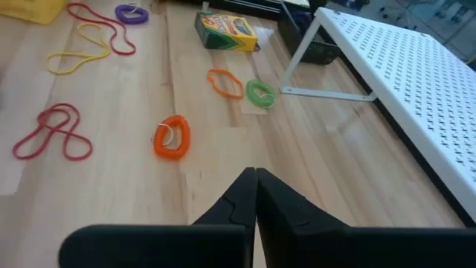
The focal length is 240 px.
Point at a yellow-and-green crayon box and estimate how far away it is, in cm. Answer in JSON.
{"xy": [225, 32], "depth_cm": 41.4}
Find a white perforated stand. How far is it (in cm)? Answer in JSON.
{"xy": [420, 80], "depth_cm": 25.4}
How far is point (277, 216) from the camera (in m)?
0.07
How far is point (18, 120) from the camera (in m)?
0.24
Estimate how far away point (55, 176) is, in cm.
21.8
